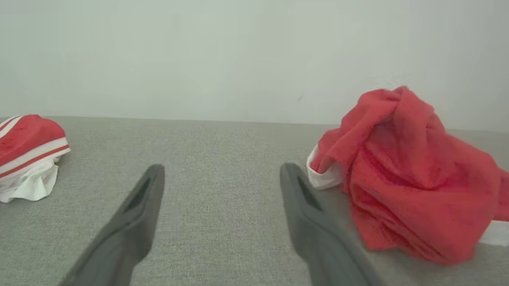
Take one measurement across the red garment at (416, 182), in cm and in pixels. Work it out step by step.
Physical span ≈ 10.8 cm
Edges: (366, 243), (455, 137)
Span in pixels = sqrt((455 - 366)^2 + (243 - 137)^2) = 138 px
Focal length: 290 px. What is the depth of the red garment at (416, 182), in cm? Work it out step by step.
Distance from the camera = focal length * physical span / span in pixels = 290 * 10.8 / 138 = 22.7 cm
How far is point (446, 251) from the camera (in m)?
0.201
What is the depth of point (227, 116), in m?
0.642
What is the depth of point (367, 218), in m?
0.249
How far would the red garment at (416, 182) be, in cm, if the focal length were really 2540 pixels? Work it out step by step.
Distance from the camera = focal length * physical span / span in pixels = 2540 * 10.8 / 138 = 198.8 cm
